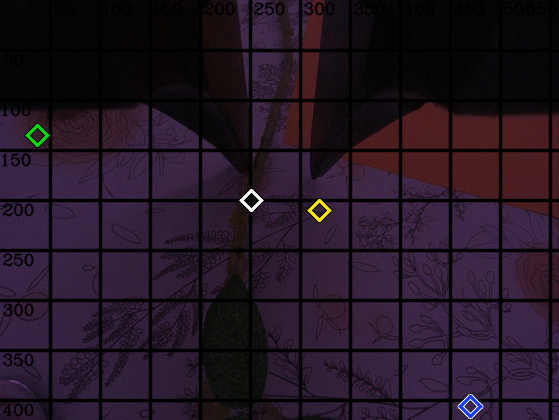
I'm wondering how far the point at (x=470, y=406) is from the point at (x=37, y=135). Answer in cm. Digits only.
19.2
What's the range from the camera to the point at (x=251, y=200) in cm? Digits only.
14.2
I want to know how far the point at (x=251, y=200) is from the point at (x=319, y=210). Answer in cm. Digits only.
2.9
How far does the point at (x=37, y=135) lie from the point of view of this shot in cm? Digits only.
13.6
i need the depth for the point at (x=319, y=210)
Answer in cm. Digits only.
14.6
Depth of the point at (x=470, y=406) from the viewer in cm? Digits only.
11.9
